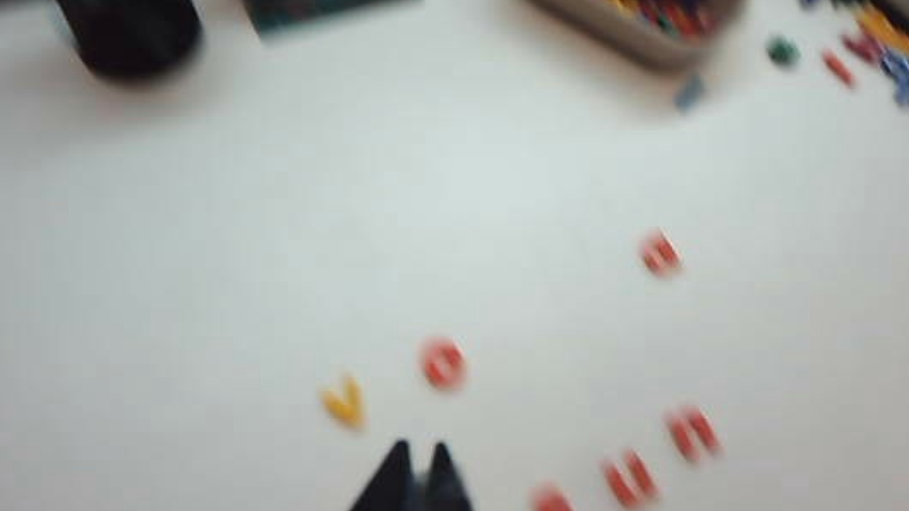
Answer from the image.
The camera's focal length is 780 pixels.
(1) In this wrist-cam shot, is the yellow letter near (342, 402) on the left or the right side of the fingers?
Solution: left
(2) In the approach direction, what's the distance between the fingertips and the yellow letter near (342, 402)? Give it in centimeters.
Solution: 25.4 cm
